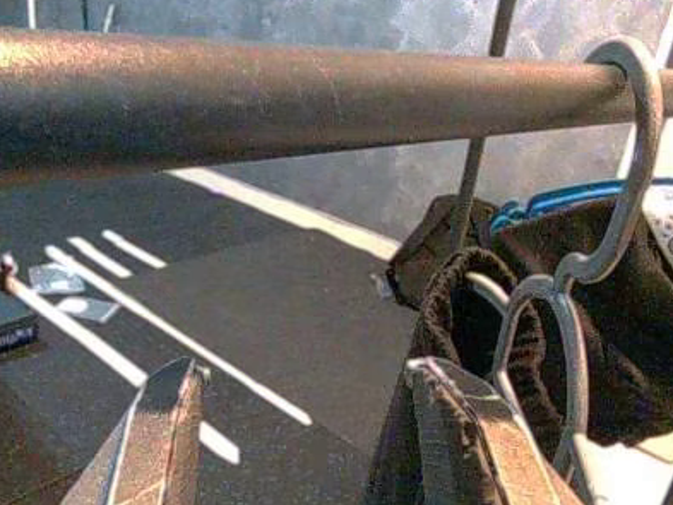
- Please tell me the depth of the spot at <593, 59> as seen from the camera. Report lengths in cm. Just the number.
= 21.6
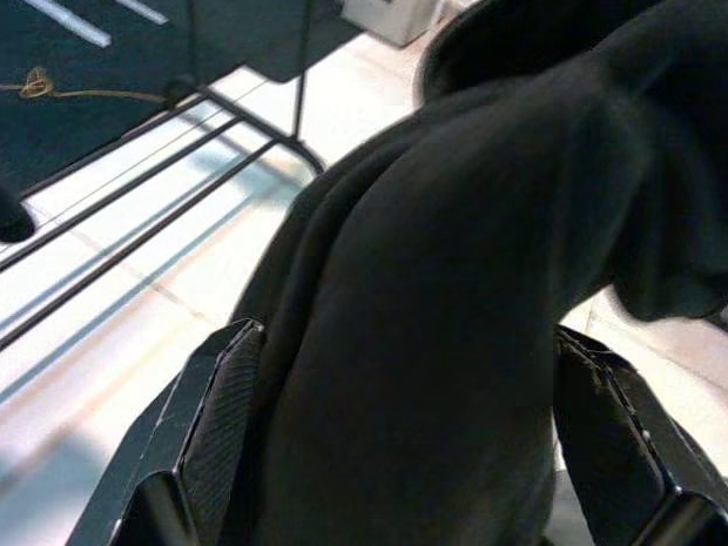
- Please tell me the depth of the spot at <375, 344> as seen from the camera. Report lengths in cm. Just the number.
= 8.7
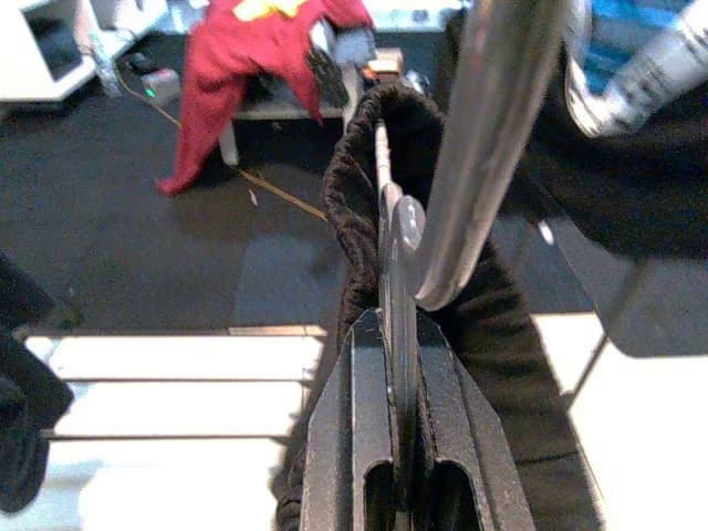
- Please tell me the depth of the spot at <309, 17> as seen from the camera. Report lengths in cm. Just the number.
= 129.5
